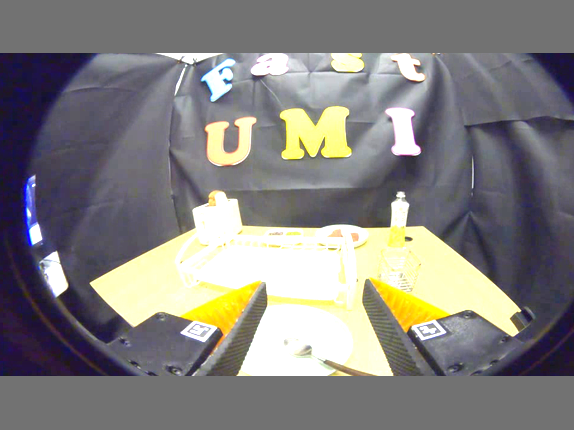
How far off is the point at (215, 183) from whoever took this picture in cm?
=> around 105.7 centimeters
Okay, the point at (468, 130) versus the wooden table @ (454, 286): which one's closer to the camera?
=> the wooden table @ (454, 286)
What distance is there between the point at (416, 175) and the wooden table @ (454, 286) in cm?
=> around 71.1 centimeters
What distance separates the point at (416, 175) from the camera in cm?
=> around 79.6 centimeters
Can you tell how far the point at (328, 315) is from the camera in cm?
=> around 29.4 centimeters
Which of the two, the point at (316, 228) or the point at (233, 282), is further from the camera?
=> the point at (316, 228)
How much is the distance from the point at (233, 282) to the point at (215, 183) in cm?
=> around 81.7 centimeters
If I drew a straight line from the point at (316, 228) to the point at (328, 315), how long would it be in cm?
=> around 63.8 centimeters
